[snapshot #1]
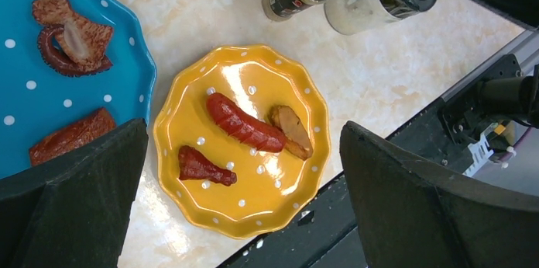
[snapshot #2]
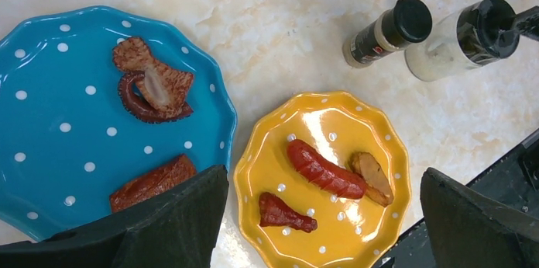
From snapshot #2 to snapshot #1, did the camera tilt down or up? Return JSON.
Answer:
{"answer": "down"}
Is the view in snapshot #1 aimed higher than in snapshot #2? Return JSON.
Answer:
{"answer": "no"}
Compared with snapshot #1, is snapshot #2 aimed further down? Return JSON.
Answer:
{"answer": "no"}
